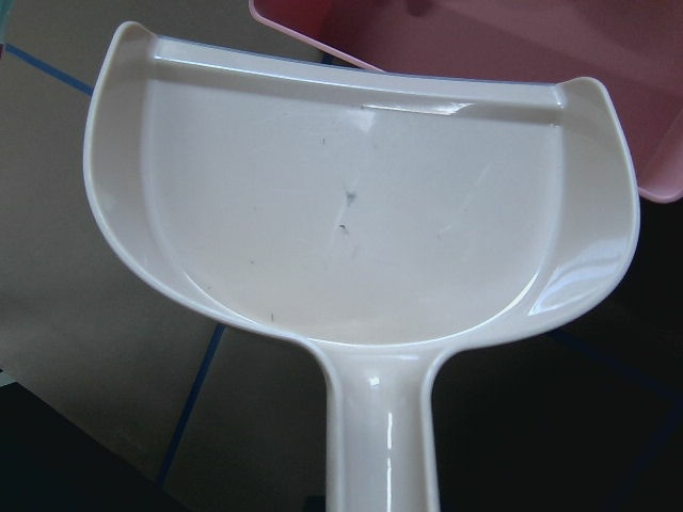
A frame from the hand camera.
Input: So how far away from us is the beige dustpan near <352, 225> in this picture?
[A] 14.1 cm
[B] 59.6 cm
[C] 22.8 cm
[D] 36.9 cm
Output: C
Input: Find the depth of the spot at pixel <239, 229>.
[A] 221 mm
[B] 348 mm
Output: A
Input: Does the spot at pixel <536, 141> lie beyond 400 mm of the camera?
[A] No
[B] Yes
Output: A
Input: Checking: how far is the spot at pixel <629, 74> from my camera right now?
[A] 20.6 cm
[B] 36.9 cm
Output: B
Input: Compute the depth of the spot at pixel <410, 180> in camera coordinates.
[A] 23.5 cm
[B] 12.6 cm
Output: A
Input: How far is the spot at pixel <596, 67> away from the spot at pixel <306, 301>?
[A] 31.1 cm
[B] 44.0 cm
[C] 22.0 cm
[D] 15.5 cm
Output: A
